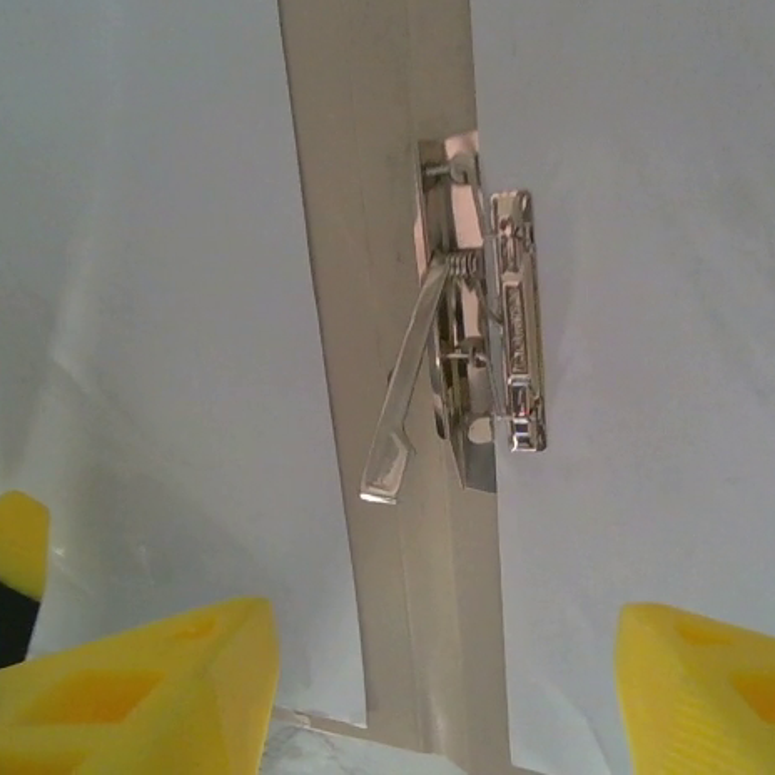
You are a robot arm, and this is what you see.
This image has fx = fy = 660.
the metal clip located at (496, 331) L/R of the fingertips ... right
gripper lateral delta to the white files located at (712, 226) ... 6 cm to the right
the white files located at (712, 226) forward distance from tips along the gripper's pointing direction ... 9 cm
